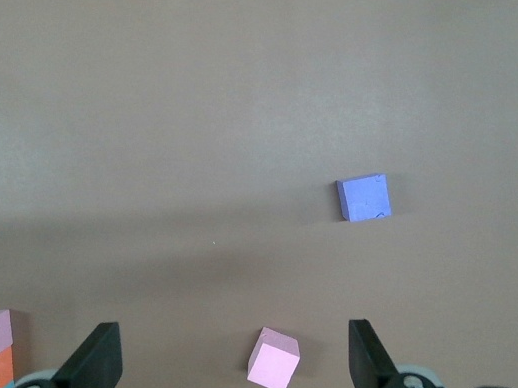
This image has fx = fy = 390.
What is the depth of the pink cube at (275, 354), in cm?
56.7
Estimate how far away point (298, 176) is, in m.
0.609
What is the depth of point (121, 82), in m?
0.608
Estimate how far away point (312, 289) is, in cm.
61.7
